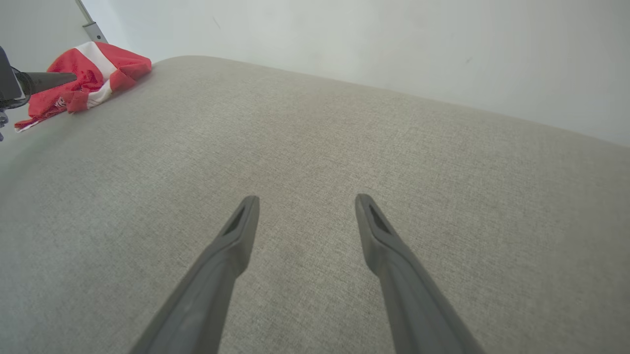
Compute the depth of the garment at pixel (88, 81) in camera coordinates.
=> I'd say 358 millimeters.
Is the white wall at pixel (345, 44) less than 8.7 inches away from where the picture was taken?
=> no
